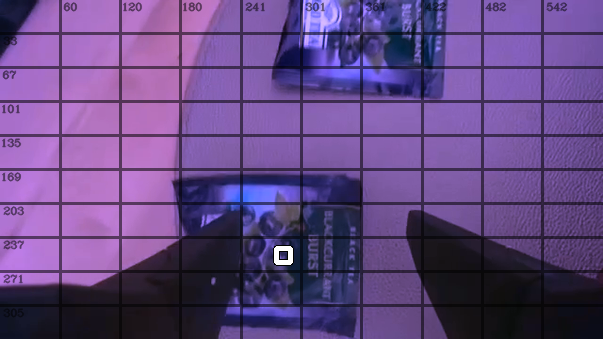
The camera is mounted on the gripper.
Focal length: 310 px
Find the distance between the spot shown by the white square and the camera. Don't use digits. Twelve centimetres.
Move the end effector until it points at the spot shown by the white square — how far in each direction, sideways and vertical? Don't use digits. Left: two centimetres and down: two centimetres.
